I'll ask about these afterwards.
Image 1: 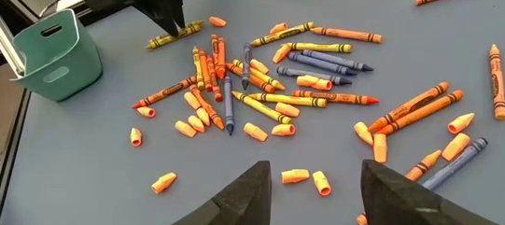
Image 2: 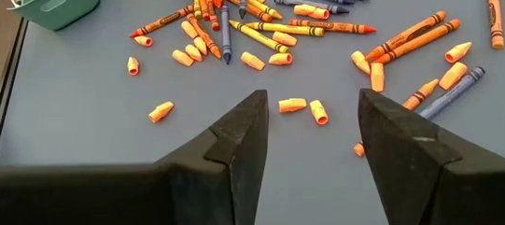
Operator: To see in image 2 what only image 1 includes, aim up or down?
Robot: up
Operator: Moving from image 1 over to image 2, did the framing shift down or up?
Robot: down
